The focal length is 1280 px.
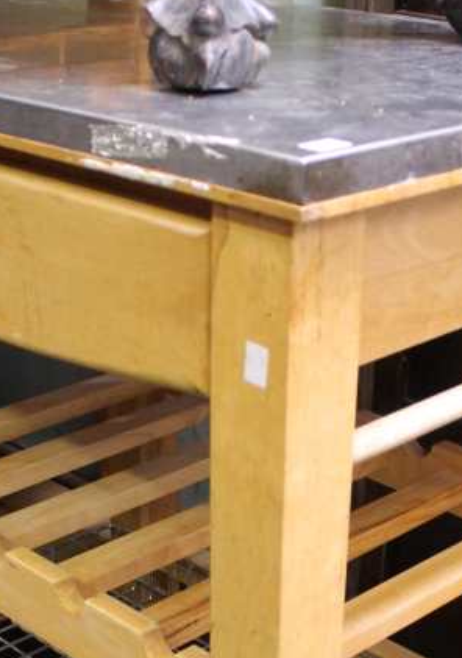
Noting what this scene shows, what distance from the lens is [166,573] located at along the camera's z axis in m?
1.47

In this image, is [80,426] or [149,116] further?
[80,426]

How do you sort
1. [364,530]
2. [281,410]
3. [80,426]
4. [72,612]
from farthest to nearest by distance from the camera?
[80,426], [364,530], [72,612], [281,410]

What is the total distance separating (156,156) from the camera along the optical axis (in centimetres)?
70

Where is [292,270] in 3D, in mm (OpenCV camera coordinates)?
(32, -29, 673)

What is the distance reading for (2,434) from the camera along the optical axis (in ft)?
3.99

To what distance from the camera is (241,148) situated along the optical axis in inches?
26.1

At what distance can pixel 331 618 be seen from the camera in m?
0.78

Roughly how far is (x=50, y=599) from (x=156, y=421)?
0.39 m

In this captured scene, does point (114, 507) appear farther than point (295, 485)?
Yes

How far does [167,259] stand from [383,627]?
0.35 meters

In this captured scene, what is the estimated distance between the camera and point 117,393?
133cm

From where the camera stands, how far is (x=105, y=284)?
0.78 metres

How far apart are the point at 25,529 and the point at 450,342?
1.49ft

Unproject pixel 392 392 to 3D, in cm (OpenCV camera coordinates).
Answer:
(17, 7, 132)

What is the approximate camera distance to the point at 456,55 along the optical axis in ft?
3.13

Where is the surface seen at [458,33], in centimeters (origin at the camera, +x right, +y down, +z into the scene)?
(18, -23, 103)

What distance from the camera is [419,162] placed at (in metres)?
0.69

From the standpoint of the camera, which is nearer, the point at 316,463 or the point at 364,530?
the point at 316,463

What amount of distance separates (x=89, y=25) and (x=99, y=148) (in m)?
0.43

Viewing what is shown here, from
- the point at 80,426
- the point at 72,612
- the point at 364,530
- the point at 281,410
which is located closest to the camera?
the point at 281,410

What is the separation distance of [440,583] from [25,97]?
1.56 ft

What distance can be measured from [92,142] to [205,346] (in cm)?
13
